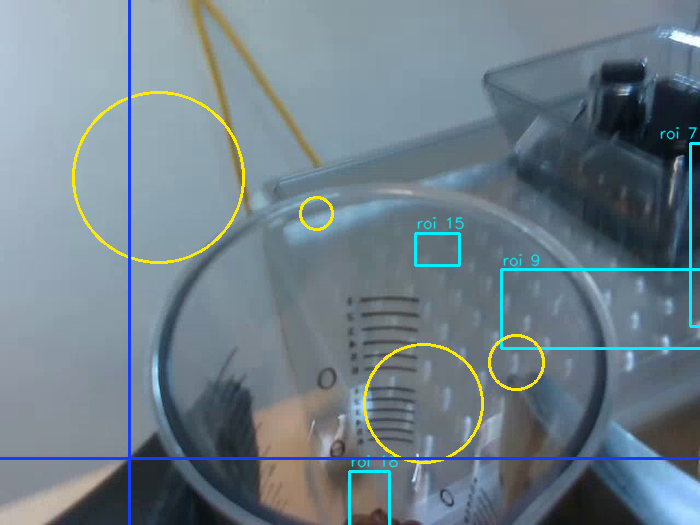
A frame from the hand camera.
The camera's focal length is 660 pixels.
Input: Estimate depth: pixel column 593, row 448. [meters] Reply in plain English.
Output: Roughly 0.087 m from the viewpoint.
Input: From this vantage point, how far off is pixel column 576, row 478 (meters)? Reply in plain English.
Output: It's about 0.086 m away.
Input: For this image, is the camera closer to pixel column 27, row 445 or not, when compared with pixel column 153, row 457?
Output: No.
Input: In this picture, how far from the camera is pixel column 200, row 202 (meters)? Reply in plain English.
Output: About 1.065 m.
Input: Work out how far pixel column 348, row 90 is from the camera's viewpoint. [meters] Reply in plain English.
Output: Approximately 1.075 m.
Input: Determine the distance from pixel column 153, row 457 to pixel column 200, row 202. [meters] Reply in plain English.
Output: Straight line: 1.013 m.
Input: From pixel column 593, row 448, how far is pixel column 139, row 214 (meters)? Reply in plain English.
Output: It's about 1.024 m.
